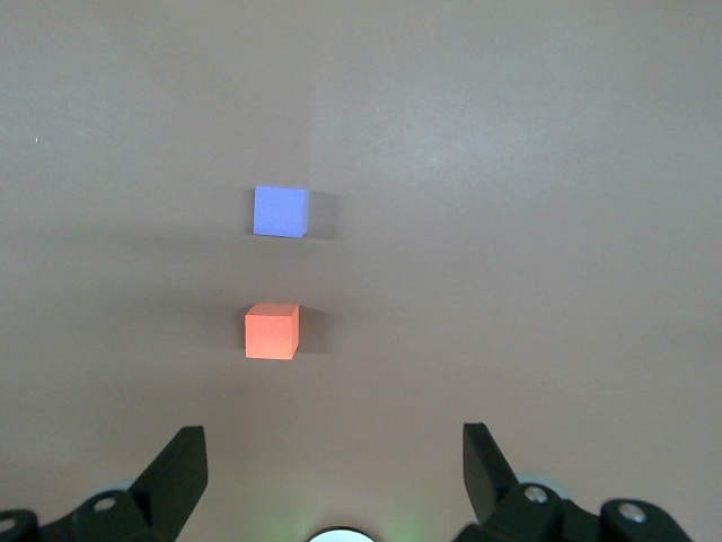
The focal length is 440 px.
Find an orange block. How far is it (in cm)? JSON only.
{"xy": [272, 322], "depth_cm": 57.9}
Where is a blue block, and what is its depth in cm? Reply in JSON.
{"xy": [282, 208], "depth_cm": 54.7}
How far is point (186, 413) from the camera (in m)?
0.67
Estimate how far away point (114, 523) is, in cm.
9.6
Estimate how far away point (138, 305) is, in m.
0.64
